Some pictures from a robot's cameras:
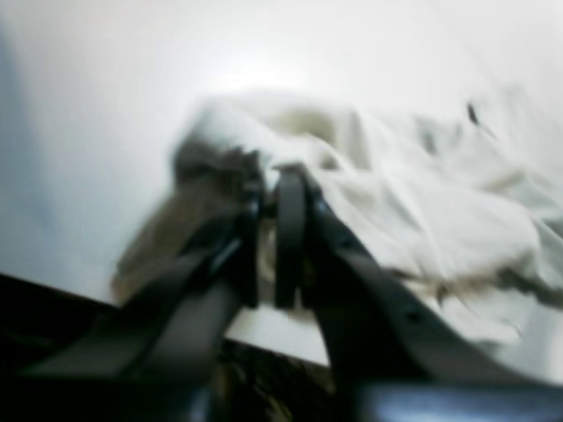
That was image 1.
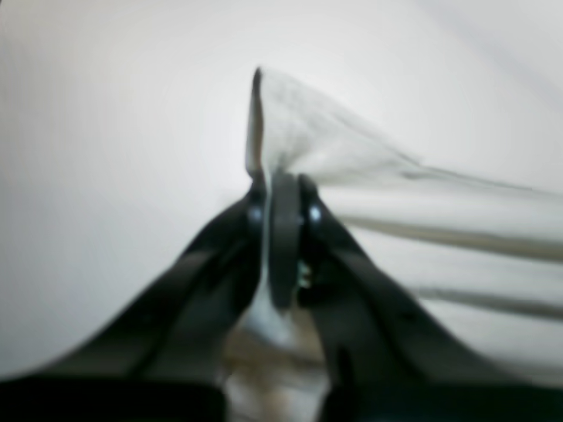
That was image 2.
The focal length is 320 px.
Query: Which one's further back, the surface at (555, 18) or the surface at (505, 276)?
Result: surface at (555, 18)
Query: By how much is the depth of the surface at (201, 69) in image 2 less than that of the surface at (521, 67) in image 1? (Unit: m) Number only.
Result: 0.195
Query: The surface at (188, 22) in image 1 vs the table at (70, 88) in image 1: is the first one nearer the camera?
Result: no
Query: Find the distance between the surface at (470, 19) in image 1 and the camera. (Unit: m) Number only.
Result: 0.405
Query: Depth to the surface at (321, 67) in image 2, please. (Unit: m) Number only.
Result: 0.231
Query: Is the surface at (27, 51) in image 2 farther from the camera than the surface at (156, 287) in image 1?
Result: yes
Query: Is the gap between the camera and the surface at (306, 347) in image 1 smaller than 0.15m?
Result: no
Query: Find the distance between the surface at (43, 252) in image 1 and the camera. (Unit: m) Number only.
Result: 0.215
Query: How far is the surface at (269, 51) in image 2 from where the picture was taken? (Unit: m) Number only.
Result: 0.231
